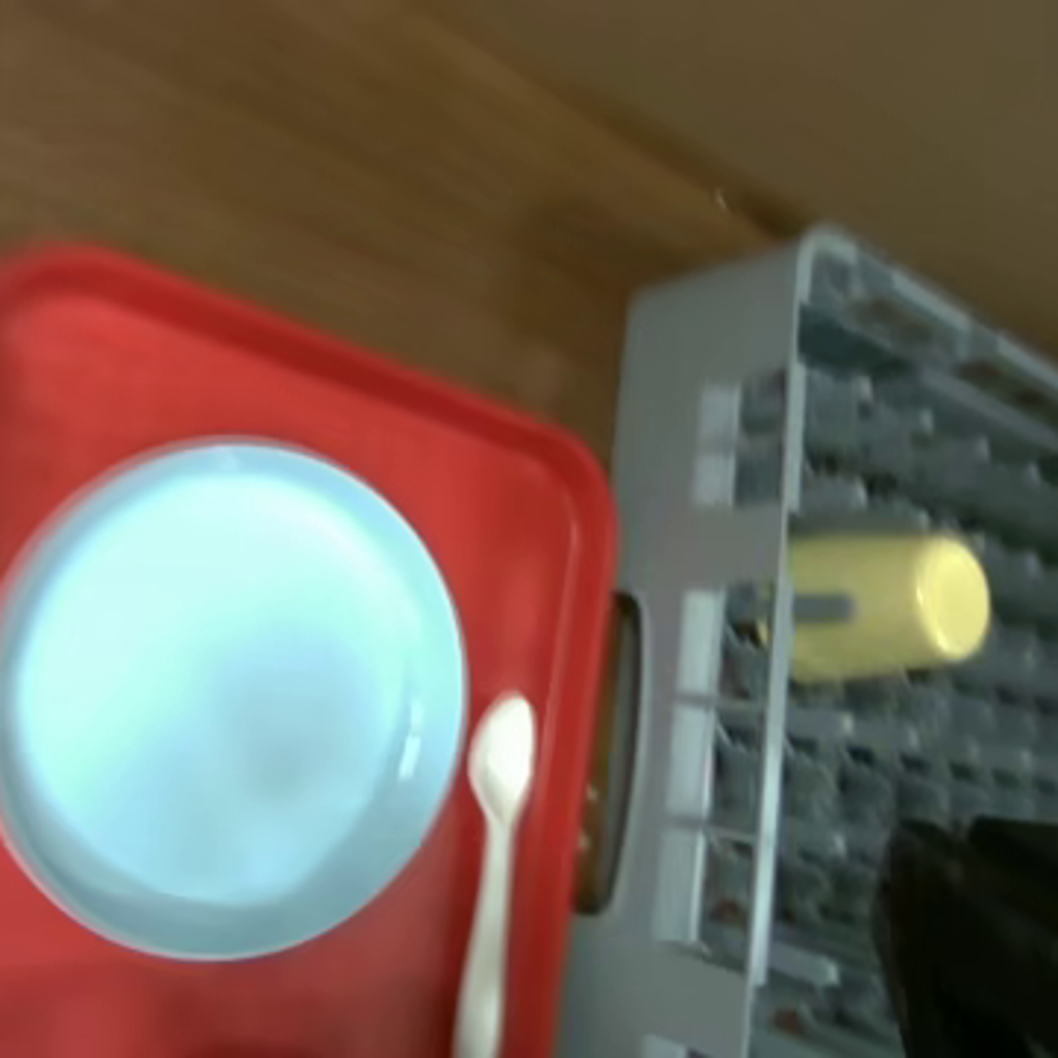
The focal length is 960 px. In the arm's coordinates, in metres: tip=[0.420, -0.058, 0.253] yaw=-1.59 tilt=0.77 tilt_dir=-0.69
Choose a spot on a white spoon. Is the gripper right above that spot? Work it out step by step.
White spoon: at (501, 753)
Where the gripper would land: (13, 709)
Gap right in the picture ≈ 0.199 m
Gap up in the picture ≈ -0.024 m
Picture right, in the arm's axes = (cos(yaw), sin(yaw)) = (cos(-1.59), sin(-1.59)) = (-0.019, -1.000)
Picture up, in the arm's axes = (-sin(yaw), cos(yaw)) = (1.000, -0.019)
Move = gap right * picture right + gap up * picture up = 0.199 * (-0.019, -1.000) + (-0.024) * (1.000, -0.019) = (-0.028, -0.199) m
Target = tip + move = (0.420, -0.058) + (-0.028, -0.199) = (0.392, -0.257) m
Length of the move = sqrt((-0.028)^2 + (-0.199)^2) = 0.201 m
Lined up (within 0.02 m)? 0.201 >= 0.02, so no
